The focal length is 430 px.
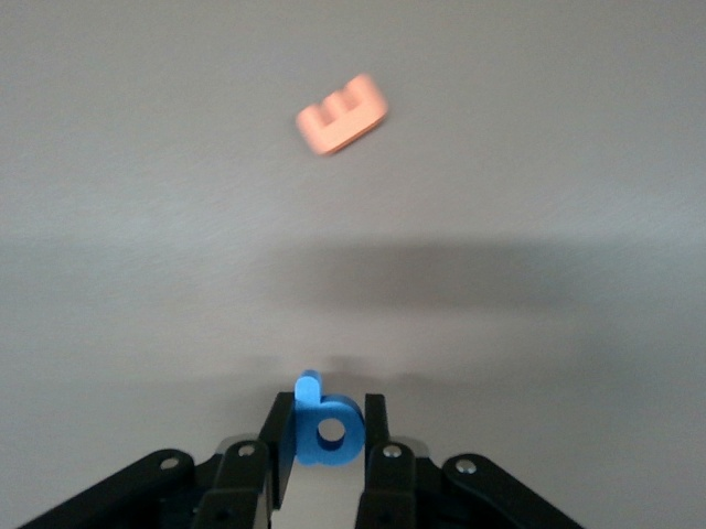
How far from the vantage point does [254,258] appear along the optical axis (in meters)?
0.19

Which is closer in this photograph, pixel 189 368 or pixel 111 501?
pixel 111 501

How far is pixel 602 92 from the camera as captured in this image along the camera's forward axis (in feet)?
0.60

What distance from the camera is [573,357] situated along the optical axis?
0.19 m

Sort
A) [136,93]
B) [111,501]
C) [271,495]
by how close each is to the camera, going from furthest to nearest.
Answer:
[136,93]
[271,495]
[111,501]

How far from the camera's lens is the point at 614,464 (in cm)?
19.0

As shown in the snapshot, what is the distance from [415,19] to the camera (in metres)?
0.18

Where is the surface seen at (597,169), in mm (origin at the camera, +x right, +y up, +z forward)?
(105, 44, 185)

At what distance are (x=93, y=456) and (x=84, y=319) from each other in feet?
0.20

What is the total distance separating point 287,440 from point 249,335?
61mm

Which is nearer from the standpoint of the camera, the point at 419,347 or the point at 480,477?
the point at 480,477

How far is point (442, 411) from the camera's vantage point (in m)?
0.19

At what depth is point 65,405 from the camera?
0.19 metres

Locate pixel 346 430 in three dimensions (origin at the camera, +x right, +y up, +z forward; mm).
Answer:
(-3, -57, 151)

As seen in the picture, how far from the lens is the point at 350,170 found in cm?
18.5

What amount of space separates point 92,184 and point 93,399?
0.10 meters

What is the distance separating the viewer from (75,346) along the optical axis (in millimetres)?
188

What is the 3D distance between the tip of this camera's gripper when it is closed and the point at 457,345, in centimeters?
6.6

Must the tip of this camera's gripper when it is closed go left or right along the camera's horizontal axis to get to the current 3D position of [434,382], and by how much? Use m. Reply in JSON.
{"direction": "right", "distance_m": 0.045}

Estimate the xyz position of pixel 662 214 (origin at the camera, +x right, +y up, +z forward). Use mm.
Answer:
(134, 24, 186)

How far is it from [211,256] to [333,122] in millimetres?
78

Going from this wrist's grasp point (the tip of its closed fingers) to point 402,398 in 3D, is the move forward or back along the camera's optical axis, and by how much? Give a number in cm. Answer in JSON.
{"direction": "forward", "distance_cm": 2.5}

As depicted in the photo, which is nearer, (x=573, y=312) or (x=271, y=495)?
(x=271, y=495)

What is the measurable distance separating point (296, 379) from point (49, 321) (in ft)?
0.37

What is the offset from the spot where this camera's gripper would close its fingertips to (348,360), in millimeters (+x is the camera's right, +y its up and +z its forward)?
(7, 22, 24)

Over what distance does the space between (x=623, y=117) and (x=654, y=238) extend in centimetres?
5.5

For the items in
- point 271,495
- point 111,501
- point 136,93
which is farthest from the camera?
point 136,93
